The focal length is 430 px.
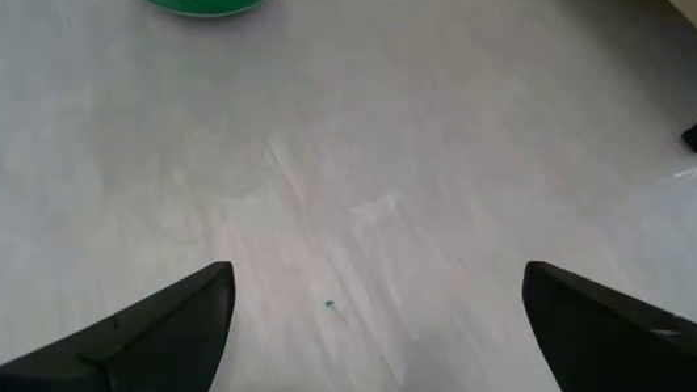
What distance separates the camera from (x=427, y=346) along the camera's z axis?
134mm

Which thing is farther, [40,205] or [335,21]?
[335,21]

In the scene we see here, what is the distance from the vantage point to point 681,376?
0.06m

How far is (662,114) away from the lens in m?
0.21

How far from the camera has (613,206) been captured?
17.5 centimetres

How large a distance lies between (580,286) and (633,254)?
0.10 metres

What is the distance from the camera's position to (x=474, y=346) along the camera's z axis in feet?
0.45

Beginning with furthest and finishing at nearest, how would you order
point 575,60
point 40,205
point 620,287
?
point 575,60, point 620,287, point 40,205

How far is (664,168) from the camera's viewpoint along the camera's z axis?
0.19 meters

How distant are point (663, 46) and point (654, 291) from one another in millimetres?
152

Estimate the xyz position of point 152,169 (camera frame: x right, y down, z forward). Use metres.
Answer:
(-0.068, -0.009, 0.147)

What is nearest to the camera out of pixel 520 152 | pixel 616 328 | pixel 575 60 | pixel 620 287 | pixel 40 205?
pixel 616 328

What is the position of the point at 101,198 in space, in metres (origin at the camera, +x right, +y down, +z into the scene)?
(-0.081, 0.001, 0.138)

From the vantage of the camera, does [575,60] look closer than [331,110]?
No

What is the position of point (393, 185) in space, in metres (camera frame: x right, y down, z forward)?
(0.017, -0.004, 0.161)

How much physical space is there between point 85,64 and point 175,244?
84 millimetres

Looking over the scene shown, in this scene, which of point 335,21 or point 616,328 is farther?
point 335,21

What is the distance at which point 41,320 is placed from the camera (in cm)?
11.8

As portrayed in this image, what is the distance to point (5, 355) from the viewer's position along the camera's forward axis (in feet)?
0.37

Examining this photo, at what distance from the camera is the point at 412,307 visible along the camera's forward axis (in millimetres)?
139

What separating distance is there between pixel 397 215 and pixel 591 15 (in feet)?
0.59

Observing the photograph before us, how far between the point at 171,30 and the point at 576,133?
0.594ft
